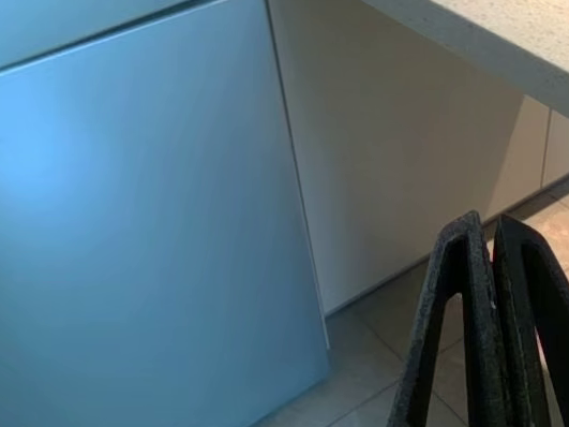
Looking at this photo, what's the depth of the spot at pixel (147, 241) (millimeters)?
About 992 millimeters
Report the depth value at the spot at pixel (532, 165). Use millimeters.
About 1533 millimeters
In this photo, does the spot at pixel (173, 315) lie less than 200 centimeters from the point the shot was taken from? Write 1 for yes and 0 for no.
1
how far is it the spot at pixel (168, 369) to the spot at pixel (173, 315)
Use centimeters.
About 10.6 centimeters
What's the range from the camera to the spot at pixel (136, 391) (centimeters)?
About 112.5 centimeters
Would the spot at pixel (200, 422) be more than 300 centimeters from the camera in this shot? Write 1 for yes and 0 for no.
0
